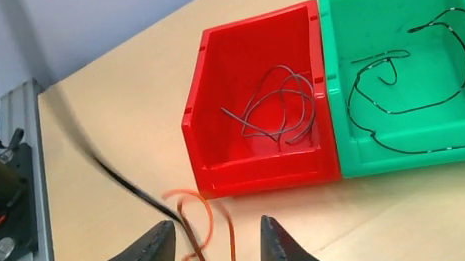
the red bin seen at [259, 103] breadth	11.9 centimetres
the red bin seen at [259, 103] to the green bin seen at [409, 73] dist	14.9 centimetres
